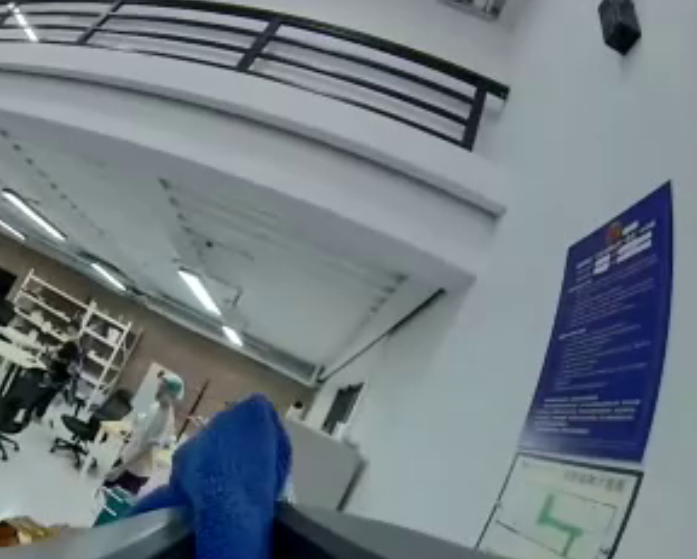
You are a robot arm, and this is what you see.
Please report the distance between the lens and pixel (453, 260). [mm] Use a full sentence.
Seen from the camera, pixel (453, 260) lies at a depth of 1418 millimetres.
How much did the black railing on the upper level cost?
I can't tell the railing's cost from a photo.
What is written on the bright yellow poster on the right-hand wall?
The large poster on that wall is dark blue, not yellow, and its text is too blurry to read.
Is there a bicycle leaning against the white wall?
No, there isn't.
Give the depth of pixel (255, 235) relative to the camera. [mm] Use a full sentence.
The range from the camera to pixel (255, 235) is 2541 millimetres.
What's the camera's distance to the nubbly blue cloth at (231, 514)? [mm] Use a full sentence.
Seen from the camera, the nubbly blue cloth at (231, 514) lies at a depth of 73 millimetres.
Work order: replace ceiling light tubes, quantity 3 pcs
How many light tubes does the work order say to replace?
3 pcs
